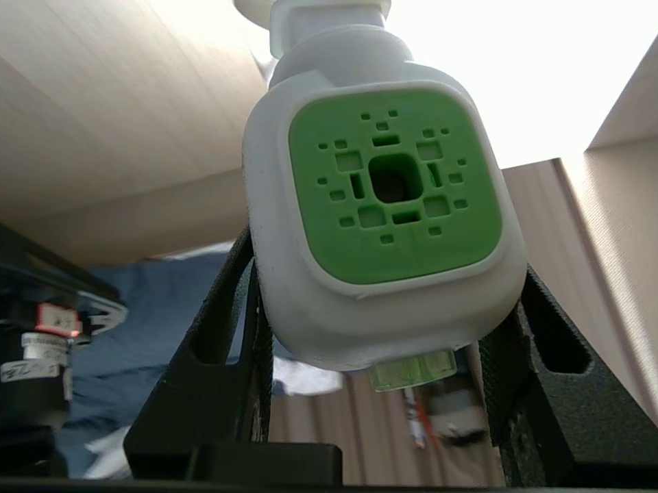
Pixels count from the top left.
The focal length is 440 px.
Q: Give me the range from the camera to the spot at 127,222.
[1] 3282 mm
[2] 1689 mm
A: 2
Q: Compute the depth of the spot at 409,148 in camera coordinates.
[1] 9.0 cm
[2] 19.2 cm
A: 1
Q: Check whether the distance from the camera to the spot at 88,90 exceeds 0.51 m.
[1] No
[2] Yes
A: 2
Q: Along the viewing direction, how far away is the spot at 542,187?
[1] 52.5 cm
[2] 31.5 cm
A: 2
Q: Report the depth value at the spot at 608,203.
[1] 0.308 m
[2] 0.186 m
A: 1
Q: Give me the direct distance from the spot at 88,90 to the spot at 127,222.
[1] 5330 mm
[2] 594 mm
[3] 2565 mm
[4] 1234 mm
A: 2
